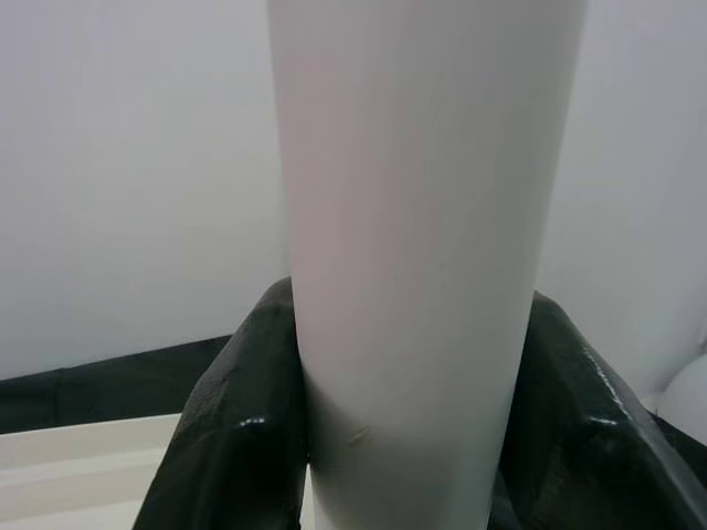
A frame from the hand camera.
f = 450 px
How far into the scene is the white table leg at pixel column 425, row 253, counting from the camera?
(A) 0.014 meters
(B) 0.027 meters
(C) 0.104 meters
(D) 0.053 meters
D
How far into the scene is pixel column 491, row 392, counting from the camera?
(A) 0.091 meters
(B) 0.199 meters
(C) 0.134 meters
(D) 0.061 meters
D
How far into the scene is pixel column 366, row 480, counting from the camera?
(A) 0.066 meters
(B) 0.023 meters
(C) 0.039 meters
A
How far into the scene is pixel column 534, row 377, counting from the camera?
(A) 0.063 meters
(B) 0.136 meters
A
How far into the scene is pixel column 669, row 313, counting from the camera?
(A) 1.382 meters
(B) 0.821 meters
B
